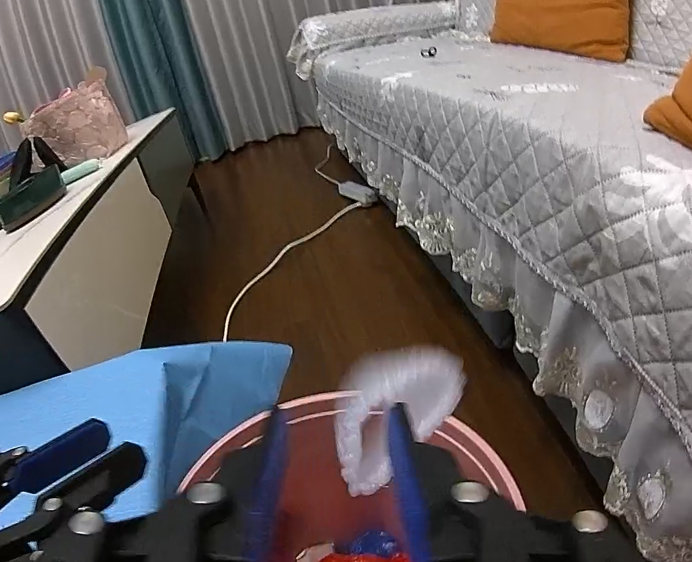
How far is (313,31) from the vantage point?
1341mm

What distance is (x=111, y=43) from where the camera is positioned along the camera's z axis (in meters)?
1.507

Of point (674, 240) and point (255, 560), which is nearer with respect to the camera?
point (255, 560)

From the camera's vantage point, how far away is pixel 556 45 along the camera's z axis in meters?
0.808

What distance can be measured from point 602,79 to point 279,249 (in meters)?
0.861

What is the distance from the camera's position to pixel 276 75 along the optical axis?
73.75 inches

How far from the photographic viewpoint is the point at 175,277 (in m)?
1.075

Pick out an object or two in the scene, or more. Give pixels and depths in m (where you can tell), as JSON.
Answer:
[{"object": "white bubble wrap", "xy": [411, 378]}, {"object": "bin", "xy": [492, 475]}, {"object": "grey quilted sofa", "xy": [600, 152], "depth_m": 0.271}, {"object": "white cord", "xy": [304, 243]}, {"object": "white sideboard", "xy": [27, 256], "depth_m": 0.369}]

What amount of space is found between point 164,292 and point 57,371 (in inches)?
27.81

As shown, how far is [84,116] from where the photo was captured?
0.683m

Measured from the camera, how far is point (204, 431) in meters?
0.325

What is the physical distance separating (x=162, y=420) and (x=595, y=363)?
14.82 inches

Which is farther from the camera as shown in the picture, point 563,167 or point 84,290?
point 84,290

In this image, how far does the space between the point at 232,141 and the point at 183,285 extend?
122.8 cm

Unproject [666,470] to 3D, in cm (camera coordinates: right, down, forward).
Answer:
(25.9, 14.2, 22.0)

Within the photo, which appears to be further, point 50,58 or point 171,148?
point 50,58

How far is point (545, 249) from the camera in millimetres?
361

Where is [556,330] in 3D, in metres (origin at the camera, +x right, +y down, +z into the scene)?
(0.212, 0.046, 0.365)
